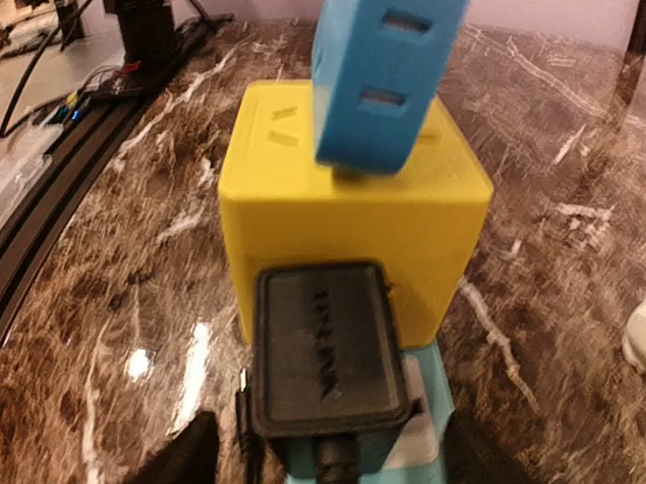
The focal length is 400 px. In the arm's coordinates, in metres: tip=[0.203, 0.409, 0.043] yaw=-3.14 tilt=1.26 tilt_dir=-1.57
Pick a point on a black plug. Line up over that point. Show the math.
Black plug: pixel (325, 351)
Where the gripper would land: (333, 432)
Offset right in the image ≈ -0.002 m
Offset up in the image ≈ 0.004 m
Image right, in the arm's axes = (cos(yaw), sin(yaw)) = (cos(-3.14), sin(-3.14)) = (-1.000, -0.002)
Image up, in the arm's axes = (-sin(yaw), cos(yaw)) = (0.002, -1.000)
Move = offset right × image right + offset up × image up = -0.002 × (-1.000, -0.002) + 0.004 × (0.002, -1.000) = (0.002, -0.004) m
Goal = tip + move = (0.203, 0.409) + (0.002, -0.004) = (0.205, 0.405) m
Length of the move = √(0.002² + (-0.004)²) = 0.004 m
Lined up already (within 0.02 m)? 0.004 < 0.02, so yes
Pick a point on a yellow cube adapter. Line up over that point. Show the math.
Yellow cube adapter: pixel (355, 211)
Where the gripper would land: (333, 432)
Offset right in the image ≈ 0.004 m
Offset up in the image ≈ 0.026 m
Image right, in the arm's axes = (cos(yaw), sin(yaw)) = (cos(-3.14), sin(-3.14)) = (-1.000, -0.002)
Image up, in the arm's axes = (-sin(yaw), cos(yaw)) = (0.002, -1.000)
Move = offset right × image right + offset up × image up = 0.004 × (-1.000, -0.002) + 0.026 × (0.002, -1.000) = (-0.004, -0.026) m
Goal = tip + move = (0.203, 0.409) + (-0.004, -0.026) = (0.199, 0.383) m
Length of the move = √((-0.004)² + (-0.026)²) = 0.026 m
Lined up already (within 0.02 m)? 0.026 ≥ 0.02, so no
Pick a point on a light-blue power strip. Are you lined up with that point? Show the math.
Light-blue power strip: pixel (419, 479)
Where the gripper would land: (333, 432)
Offset right in the image ≈ 0.027 m
Offset up in the image ≈ -0.008 m
Image right, in the arm's axes = (cos(yaw), sin(yaw)) = (cos(-3.14), sin(-3.14)) = (-1.000, -0.002)
Image up, in the arm's axes = (-sin(yaw), cos(yaw)) = (0.002, -1.000)
Move = offset right × image right + offset up × image up = 0.027 × (-1.000, -0.002) + (-0.008) × (0.002, -1.000) = (-0.027, 0.008) m
Goal = tip + move = (0.203, 0.409) + (-0.027, 0.008) = (0.176, 0.417) m
Length of the move = √((-0.027)² + 0.008²) = 0.028 m
Lined up (within 0.02 m)? 0.028 ≥ 0.02, so no
